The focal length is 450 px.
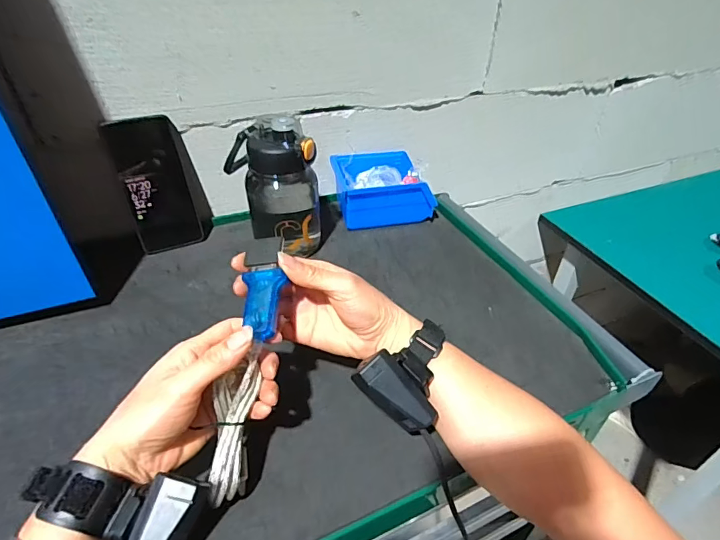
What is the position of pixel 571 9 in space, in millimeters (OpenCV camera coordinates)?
(336, -410, 714)

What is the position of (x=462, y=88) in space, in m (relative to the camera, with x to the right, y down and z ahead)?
(0.162, -0.280, 0.706)

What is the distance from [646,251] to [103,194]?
0.952 meters

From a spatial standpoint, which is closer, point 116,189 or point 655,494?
point 116,189

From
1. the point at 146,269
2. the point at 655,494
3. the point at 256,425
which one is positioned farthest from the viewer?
the point at 655,494

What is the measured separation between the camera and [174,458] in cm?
31.7

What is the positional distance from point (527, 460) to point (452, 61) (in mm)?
572

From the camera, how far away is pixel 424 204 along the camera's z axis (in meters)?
0.642

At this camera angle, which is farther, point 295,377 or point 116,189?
point 116,189

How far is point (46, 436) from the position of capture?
39.2 cm

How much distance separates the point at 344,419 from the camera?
0.408 meters

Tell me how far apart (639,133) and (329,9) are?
2.447 feet

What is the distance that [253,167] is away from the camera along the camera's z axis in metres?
0.537

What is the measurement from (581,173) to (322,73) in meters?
0.628

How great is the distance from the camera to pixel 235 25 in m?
0.540

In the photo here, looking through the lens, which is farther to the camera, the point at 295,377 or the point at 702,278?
the point at 702,278

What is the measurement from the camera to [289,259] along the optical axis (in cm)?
36.1

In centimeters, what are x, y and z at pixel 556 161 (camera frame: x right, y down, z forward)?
(41.8, -22.7, 93.8)

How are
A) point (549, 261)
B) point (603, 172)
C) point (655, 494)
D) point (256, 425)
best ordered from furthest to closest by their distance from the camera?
1. point (655, 494)
2. point (549, 261)
3. point (603, 172)
4. point (256, 425)

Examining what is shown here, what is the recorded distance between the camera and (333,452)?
38.4cm

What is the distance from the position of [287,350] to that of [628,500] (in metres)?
0.331

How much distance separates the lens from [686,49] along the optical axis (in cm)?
86.0

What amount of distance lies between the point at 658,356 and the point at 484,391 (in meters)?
1.465
